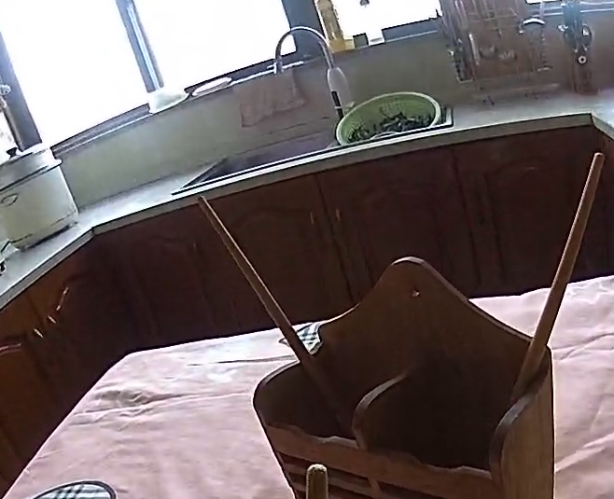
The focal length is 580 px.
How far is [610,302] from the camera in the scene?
0.496m

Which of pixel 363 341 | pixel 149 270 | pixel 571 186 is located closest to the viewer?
pixel 363 341

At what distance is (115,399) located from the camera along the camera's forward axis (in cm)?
60.4

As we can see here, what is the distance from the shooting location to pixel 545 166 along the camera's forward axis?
122.0 cm

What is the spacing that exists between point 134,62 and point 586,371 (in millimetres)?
2024

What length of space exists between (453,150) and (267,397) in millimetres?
1078

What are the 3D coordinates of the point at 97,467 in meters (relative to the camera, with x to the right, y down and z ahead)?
(-0.201, 0.199, 0.489)

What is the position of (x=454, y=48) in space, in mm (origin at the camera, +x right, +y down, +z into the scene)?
(416, -602, 1563)

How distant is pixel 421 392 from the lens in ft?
0.896

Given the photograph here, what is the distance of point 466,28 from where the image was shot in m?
1.522

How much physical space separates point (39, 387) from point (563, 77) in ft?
5.361

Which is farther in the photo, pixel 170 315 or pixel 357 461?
pixel 170 315

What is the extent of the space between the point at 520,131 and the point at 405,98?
0.435m

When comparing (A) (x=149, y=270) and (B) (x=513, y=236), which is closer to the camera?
(B) (x=513, y=236)

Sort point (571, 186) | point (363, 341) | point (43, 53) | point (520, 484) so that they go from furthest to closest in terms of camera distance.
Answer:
1. point (43, 53)
2. point (571, 186)
3. point (363, 341)
4. point (520, 484)

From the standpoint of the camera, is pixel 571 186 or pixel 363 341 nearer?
pixel 363 341

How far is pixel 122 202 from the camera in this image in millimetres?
1792

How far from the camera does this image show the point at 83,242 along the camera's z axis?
152.1cm

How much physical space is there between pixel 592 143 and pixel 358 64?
0.828m

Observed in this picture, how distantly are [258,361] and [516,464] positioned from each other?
1.326 ft

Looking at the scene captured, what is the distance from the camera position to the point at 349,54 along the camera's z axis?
1.761m

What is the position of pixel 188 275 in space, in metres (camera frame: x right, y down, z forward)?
(-0.326, 0.066, 1.561)

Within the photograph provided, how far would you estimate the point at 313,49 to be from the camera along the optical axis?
5.827 feet
